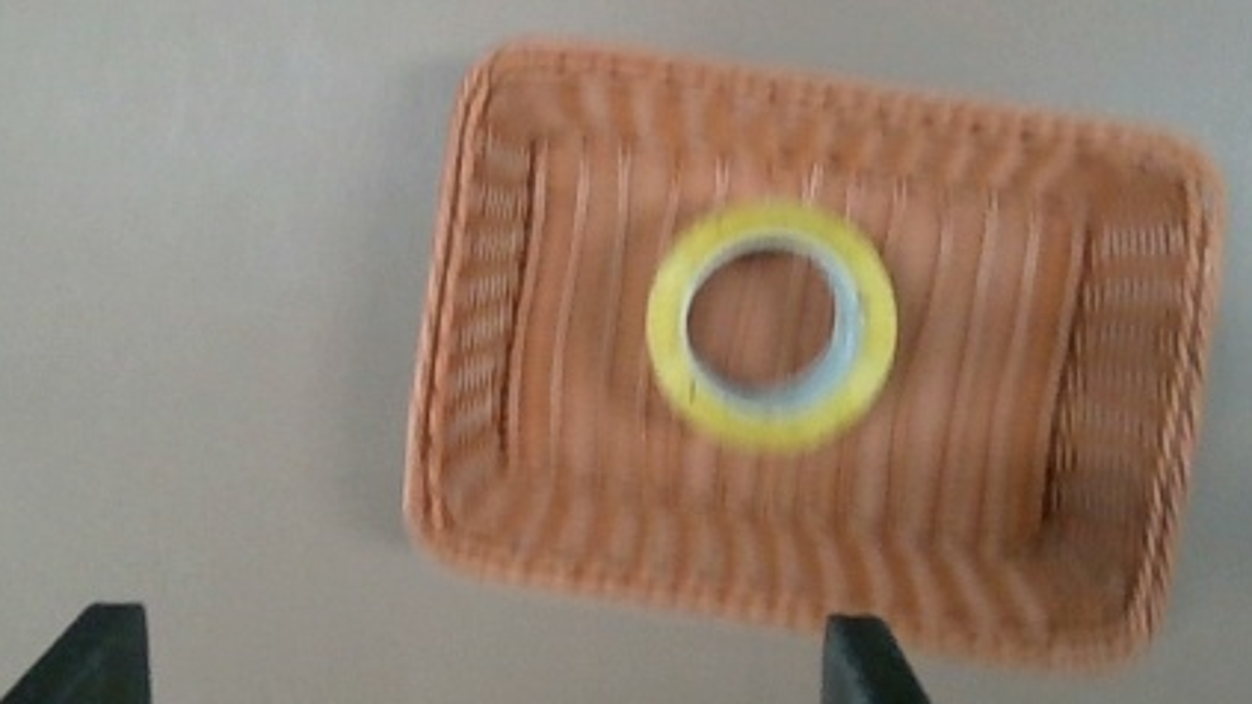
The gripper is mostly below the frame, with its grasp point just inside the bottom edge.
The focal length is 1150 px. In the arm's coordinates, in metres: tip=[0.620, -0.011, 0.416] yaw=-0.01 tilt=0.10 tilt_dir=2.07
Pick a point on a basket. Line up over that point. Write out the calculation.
Basket: pixel (489, 291)
Going straight down, the gripper lands at: (583, 368)
Offset right in the image ≈ -0.043 m
Offset up in the image ≈ 0.040 m
Image right, in the arm's axes = (cos(yaw), sin(yaw)) = (cos(-0.01), sin(-0.01)) = (1.000, -0.010)
Image up, in the arm's axes = (-sin(yaw), cos(yaw)) = (0.010, 1.000)
Move = offset right × image right + offset up × image up = -0.043 × (1.000, -0.010) + 0.040 × (0.010, 1.000) = (-0.043, 0.040) m
Goal = tip + move = (0.620, -0.011) + (-0.043, 0.040) = (0.577, 0.029) m
Distance to move = √((-0.043)² + 0.040²) = 0.059 m
Lined up before moving (within 0.02 m)? 0.059 ≥ 0.02, so no
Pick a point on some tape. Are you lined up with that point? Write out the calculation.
Tape: pixel (771, 326)
Going straight down, the gripper lands at: (583, 368)
Offset right in the image ≈ 0.094 m
Offset up in the image ≈ 0.019 m
Image right, in the arm's axes = (cos(yaw), sin(yaw)) = (cos(-0.01), sin(-0.01)) = (1.000, -0.010)
Image up, in the arm's axes = (-sin(yaw), cos(yaw)) = (0.010, 1.000)
Move = offset right × image right + offset up × image up = 0.094 × (1.000, -0.010) + 0.019 × (0.010, 1.000) = (0.094, 0.018) m
Goal = tip + move = (0.620, -0.011) + (0.094, 0.018) = (0.714, 0.007) m
Distance to move = √(0.094² + 0.018²) = 0.096 m
Lined up (within 0.02 m)? 0.096 ≥ 0.02, so no
